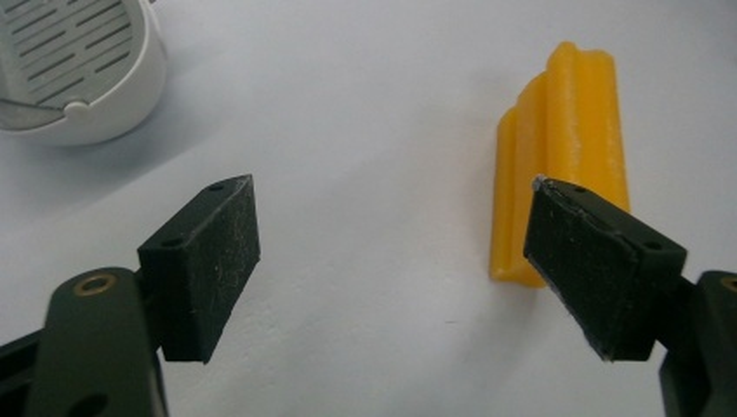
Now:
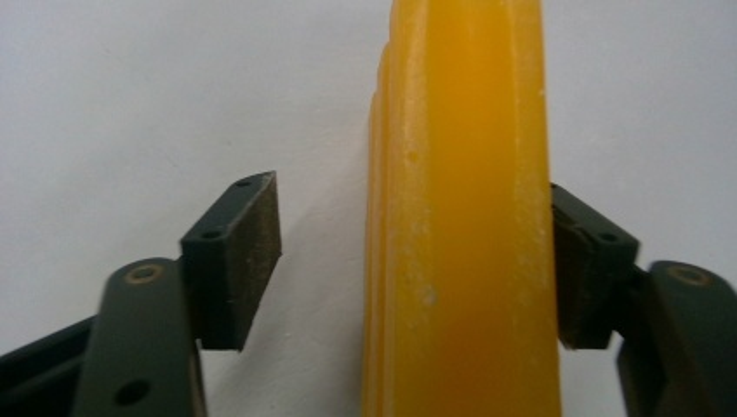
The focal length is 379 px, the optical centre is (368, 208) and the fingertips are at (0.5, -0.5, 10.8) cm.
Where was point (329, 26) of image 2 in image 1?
[478, 75]
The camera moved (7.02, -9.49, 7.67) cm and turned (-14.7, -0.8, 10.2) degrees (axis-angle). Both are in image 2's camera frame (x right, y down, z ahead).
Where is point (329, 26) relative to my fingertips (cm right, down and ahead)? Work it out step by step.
In image 1: (478, 75)
Lens distortion: small
Corrected for the turn = (478, 75) rotated by (14.7, 0.8, -10.2) degrees = (462, -70)
Disparity in x = 462 - 329 = 133 px
Pixels from centre = 462 - 368 = 94 px
Depth = (focal length * move right - pixels from centre * move ahead) / disparity = (379 * 7.02 - 94 * 7.67) / 133 = (2660.58 - 720.98) / 133 = 1939.6 / 133 = 14.6 cm
Right of the camera = (x - centre x) * depth / focal length = (329 - 368) * 14.6 / 379 = -1.5 cm
Down from the camera = (y - centre y) * depth / focal length = (26 - 208) * 14.6 / 379 = -7.0 cm
From the fingertips = (right, down, depth) - fingertips = (-1.5, -7.0, 14.6) - (0.5, -0.5, 10.8) = (-2.0, -6.5, 3.8) cm
Between the fingers? no
